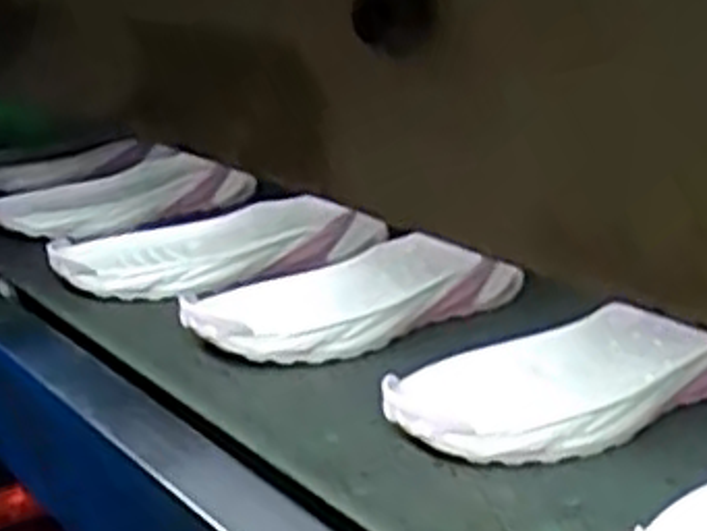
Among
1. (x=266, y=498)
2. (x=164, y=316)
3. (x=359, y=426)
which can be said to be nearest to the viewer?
(x=266, y=498)

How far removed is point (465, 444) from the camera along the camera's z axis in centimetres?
53.3

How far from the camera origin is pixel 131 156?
2.555 feet

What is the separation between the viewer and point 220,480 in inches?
20.12

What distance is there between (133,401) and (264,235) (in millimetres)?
171

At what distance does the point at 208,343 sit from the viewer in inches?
24.09

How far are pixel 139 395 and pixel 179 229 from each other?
0.528 feet

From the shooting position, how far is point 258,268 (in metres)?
0.69

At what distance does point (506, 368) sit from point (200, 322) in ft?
0.53

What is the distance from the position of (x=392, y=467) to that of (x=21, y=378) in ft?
0.70

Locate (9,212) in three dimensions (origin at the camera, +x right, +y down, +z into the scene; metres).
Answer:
(-0.211, -0.032, 0.726)

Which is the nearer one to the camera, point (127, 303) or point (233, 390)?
point (233, 390)

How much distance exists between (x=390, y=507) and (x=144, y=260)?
26.0 centimetres

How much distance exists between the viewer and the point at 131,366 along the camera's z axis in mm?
618

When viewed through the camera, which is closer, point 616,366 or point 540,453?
point 540,453

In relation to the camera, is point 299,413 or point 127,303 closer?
point 299,413

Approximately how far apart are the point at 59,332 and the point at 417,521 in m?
0.26

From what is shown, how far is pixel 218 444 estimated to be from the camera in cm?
54.2

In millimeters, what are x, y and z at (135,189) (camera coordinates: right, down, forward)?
(-143, -50, 773)

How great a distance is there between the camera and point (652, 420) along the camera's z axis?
22.25 inches

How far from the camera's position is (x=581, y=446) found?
541 millimetres

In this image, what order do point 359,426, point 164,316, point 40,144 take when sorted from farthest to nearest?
point 40,144, point 164,316, point 359,426

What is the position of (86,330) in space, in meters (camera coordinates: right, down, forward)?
(-0.149, 0.037, 0.656)
